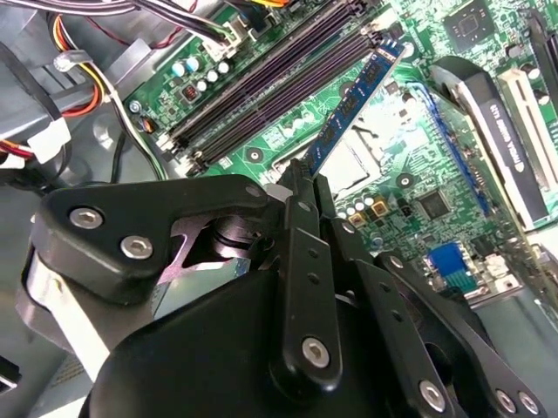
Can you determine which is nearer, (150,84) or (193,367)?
(193,367)

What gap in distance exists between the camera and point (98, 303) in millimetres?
71

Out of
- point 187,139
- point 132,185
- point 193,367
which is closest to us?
point 193,367

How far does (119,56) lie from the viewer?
0.225 meters

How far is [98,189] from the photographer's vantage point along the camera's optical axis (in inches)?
3.26

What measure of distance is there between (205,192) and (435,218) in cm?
20.3

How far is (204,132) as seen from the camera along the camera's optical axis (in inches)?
9.03

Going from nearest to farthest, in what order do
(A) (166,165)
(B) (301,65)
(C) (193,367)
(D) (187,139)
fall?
(C) (193,367), (B) (301,65), (D) (187,139), (A) (166,165)

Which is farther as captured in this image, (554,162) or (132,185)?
(554,162)

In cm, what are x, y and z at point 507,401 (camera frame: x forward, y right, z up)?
(7.9, 5.3, -4.5)

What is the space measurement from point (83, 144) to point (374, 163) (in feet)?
0.704

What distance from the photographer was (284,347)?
6.3 cm

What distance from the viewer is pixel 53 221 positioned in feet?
0.226

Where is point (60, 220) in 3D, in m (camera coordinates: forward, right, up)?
(0.070, -0.044, -0.003)

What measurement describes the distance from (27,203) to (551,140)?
0.353 m

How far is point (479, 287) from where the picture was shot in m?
0.246

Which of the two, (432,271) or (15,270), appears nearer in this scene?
(15,270)

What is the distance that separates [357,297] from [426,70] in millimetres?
164

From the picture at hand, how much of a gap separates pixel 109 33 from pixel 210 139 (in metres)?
0.091

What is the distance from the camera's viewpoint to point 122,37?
0.720 ft

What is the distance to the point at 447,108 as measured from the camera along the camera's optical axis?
6.61 inches

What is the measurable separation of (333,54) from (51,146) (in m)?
0.158

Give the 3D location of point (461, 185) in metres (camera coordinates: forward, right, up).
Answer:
(0.239, 0.128, 0.014)
